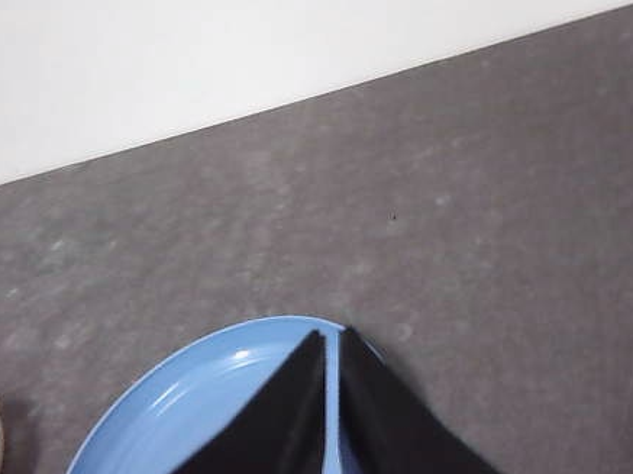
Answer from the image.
The blue plate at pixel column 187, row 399 sideways from the fingers: how far? Answer in a sentence. -> The lateral offset of the blue plate from the gripper fingertips is 9.1 cm left.
How far must the jaws travel forward to reach the level of the blue plate? Answer in a sentence. -> To be level with the blue plate, the gripper must still advance 24.0 cm.
